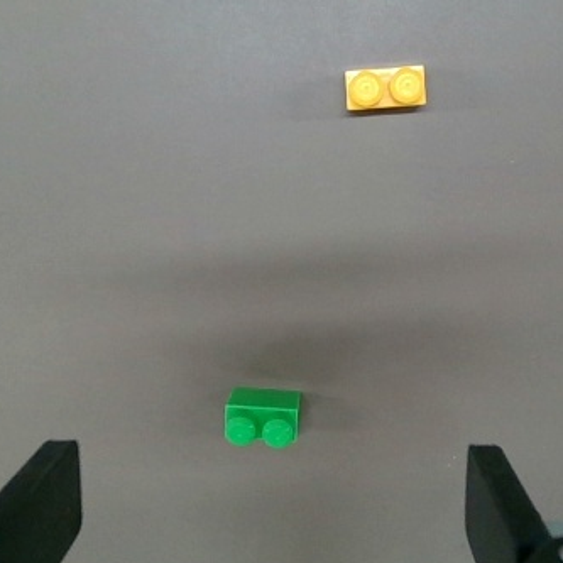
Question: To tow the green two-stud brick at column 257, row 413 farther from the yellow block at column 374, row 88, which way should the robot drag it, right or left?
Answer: left

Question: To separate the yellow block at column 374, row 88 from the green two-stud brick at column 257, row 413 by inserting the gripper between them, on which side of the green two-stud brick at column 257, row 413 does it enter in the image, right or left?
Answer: right

